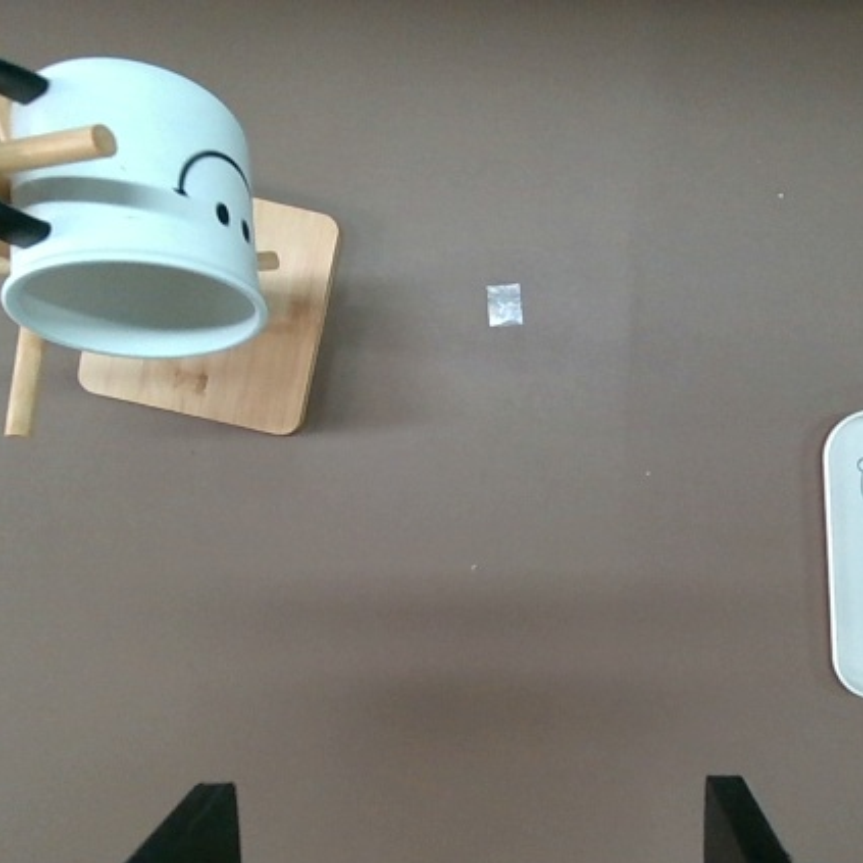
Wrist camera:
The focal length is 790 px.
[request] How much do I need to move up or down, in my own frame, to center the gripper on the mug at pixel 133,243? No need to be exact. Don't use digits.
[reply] One hundred forty-one millimetres up.
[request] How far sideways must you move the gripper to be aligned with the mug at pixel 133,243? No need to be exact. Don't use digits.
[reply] One hundred twenty-seven millimetres to the left.
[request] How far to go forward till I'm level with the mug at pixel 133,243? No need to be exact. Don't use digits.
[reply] One hundred twenty-two millimetres.
